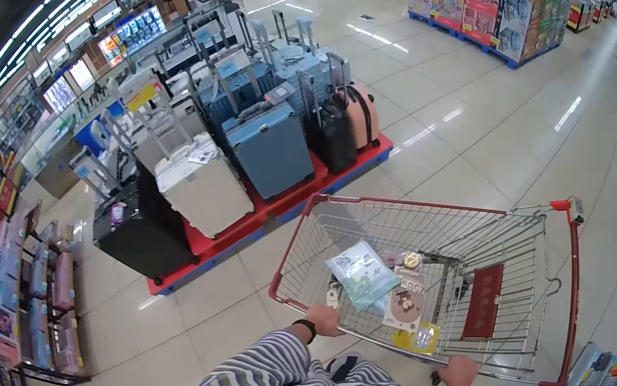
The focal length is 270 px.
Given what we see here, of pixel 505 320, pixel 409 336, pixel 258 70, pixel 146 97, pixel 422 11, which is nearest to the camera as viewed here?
pixel 505 320

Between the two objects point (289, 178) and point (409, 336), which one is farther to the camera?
point (289, 178)

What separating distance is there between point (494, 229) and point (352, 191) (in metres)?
1.111

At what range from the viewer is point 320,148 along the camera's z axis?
5.395ft

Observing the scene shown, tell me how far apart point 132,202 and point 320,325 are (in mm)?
1120

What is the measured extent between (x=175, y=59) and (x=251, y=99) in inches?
82.93

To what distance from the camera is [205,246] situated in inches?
61.80

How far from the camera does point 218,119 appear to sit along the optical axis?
50.72 inches

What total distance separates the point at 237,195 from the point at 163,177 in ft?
1.315

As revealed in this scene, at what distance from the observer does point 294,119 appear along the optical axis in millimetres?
1235

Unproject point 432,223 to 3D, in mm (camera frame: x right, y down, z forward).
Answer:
(431, 110, 870)

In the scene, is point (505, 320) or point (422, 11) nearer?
point (505, 320)

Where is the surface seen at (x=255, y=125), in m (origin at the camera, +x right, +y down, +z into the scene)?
(-0.245, -0.306, 1.202)

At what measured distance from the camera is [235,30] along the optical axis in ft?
9.288

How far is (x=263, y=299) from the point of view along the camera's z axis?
62.86 inches

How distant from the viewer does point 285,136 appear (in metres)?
1.259

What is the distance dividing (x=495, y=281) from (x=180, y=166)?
136.0cm

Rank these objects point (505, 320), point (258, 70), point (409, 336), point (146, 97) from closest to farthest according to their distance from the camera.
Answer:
point (505, 320) < point (409, 336) < point (146, 97) < point (258, 70)

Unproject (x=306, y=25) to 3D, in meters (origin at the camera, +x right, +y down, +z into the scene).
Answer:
(-0.033, -1.017, 1.419)

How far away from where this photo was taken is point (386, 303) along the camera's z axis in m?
0.919

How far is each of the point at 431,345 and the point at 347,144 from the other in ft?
4.096

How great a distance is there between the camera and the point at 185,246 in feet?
4.980
